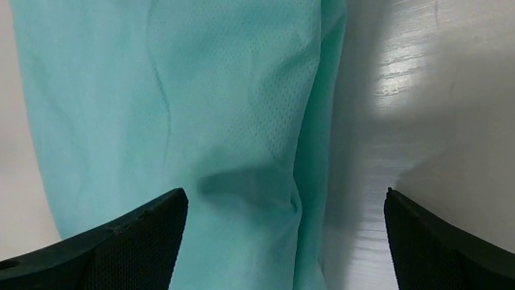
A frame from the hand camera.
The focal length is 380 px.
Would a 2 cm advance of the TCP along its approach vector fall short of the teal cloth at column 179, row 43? yes
